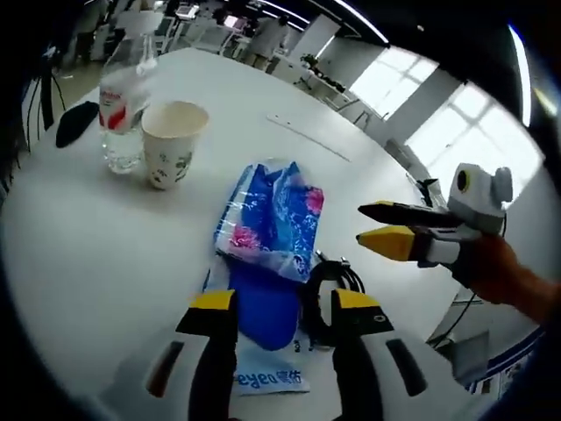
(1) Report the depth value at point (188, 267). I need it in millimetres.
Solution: 151
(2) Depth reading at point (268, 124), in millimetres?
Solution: 396
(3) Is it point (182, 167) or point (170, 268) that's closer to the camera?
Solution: point (170, 268)
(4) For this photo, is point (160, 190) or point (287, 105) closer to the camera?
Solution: point (160, 190)
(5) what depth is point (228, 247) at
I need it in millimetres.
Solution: 162
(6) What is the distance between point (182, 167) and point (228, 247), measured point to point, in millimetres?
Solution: 94
